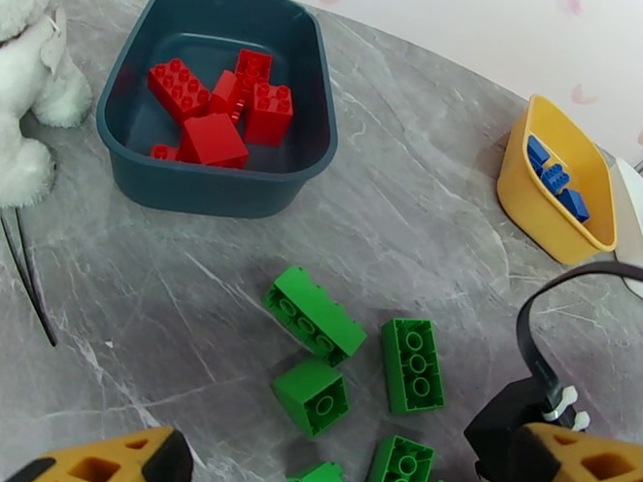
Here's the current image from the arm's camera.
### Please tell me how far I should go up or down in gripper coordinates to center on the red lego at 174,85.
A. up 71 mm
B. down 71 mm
A. up 71 mm

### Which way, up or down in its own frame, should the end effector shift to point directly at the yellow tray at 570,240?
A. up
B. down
B. down

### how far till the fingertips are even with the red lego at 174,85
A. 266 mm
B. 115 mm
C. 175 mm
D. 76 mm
A. 266 mm

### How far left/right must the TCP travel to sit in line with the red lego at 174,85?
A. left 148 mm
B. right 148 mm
A. left 148 mm

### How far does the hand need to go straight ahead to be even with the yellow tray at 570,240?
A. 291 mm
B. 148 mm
A. 291 mm

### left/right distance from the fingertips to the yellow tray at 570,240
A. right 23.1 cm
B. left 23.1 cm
A. right 23.1 cm

